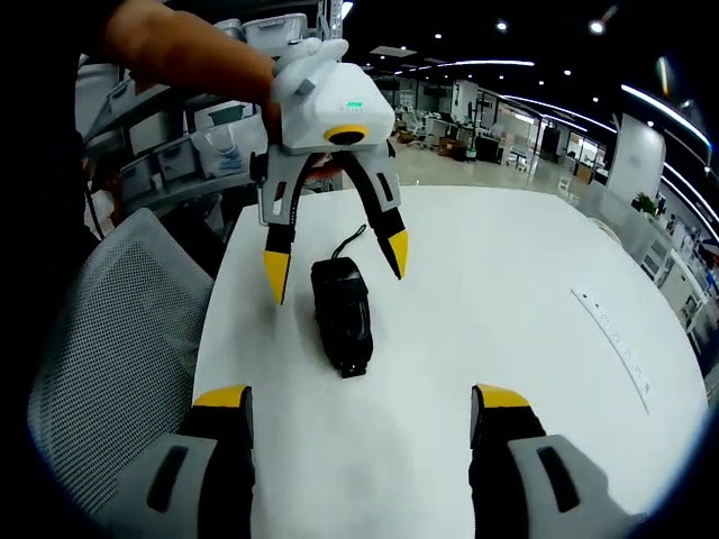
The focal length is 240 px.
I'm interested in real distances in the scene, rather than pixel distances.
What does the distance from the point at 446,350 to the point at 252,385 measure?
0.205 metres

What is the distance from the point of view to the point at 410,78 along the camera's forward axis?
14.201 feet

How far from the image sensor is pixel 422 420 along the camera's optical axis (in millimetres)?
180

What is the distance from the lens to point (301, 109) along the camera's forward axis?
0.114m

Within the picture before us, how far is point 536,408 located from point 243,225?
0.561 metres

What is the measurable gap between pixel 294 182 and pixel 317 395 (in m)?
0.188

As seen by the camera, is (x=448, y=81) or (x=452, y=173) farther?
(x=448, y=81)

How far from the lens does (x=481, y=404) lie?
0.287ft

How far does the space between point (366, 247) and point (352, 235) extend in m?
0.045

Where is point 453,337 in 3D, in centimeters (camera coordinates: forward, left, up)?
(24.8, -10.2, -6.8)

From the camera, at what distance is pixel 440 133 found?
4.487 m

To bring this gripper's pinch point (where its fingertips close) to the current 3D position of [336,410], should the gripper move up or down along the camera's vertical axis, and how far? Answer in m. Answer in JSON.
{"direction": "down", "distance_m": 0.058}

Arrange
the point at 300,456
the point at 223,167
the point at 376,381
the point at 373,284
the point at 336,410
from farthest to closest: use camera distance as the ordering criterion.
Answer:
the point at 223,167 > the point at 373,284 > the point at 376,381 > the point at 336,410 > the point at 300,456

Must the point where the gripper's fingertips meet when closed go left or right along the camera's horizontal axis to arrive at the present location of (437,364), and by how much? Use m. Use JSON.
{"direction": "right", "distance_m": 0.073}

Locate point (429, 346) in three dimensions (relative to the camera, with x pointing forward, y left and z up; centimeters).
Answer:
(24.1, -7.2, -7.4)

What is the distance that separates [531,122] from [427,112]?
273.2cm

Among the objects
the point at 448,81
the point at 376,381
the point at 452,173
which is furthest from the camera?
the point at 448,81

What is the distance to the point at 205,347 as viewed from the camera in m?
0.227

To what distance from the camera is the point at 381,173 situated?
0.192 m

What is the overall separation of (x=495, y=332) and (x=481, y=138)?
17.870 feet

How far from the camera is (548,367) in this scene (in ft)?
0.675

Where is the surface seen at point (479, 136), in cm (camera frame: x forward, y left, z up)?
(407.1, -253.7, 308.4)

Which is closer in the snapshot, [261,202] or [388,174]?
[261,202]

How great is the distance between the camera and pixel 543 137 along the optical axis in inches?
150.95

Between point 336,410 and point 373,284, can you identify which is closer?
point 336,410

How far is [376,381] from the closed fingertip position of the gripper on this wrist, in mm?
94

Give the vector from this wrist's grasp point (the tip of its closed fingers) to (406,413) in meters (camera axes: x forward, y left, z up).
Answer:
(0.061, -0.035, -0.061)
